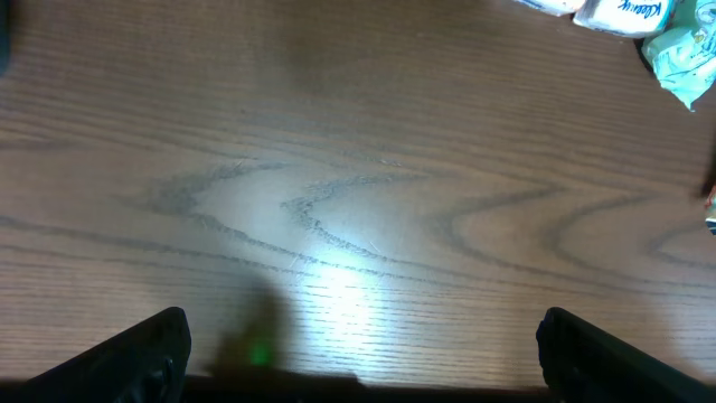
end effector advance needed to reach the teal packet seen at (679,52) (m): 0.196
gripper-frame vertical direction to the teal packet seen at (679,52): up
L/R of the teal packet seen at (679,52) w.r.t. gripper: right
